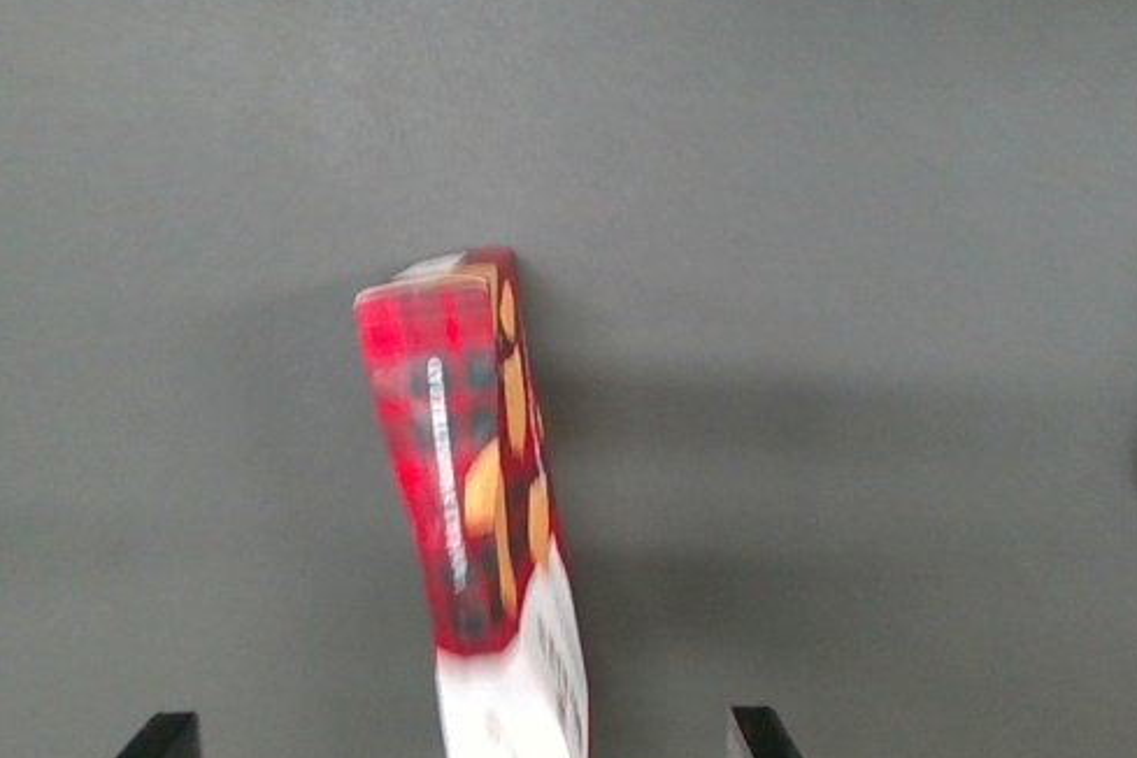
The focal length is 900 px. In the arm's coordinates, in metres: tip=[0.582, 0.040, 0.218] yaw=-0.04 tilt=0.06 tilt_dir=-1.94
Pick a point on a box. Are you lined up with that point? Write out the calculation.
Box: at (480, 519)
Going straight down, the gripper lands at: (491, 504)
Offset right in the image ≈ -0.003 m
Offset up in the image ≈ -0.004 m
Image right, in the arm's axes = (cos(yaw), sin(yaw)) = (cos(-0.04), sin(-0.04)) = (0.999, -0.040)
Image up, in the arm's axes = (-sin(yaw), cos(yaw)) = (0.040, 0.999)
Move = offset right × image right + offset up × image up = -0.003 × (0.999, -0.040) + (-0.004) × (0.040, 0.999) = (-0.003, -0.004) m
New position = tip + move = (0.582, 0.040) + (-0.003, -0.004) = (0.579, 0.036) m
Distance to move = √((-0.003)² + (-0.004)²) = 0.005 m
Lined up (within 0.02 m)? 0.005 < 0.02, so yes
